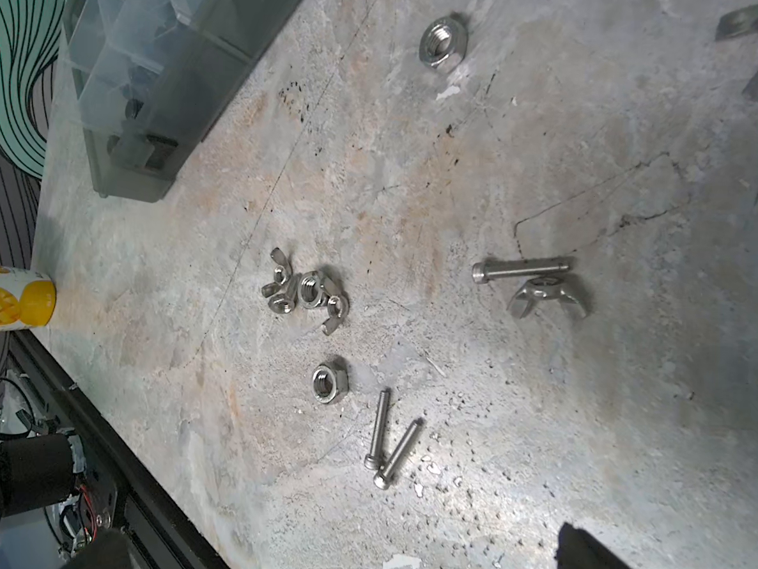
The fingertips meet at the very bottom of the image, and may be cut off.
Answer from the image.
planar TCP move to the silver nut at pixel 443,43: Right by 0.049 metres, up by 0.101 metres.
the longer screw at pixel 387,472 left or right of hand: Right.
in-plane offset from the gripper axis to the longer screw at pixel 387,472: Right by 0.025 metres, down by 0.066 metres.
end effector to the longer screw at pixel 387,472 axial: 0.087 metres.
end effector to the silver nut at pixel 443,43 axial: 0.162 metres.
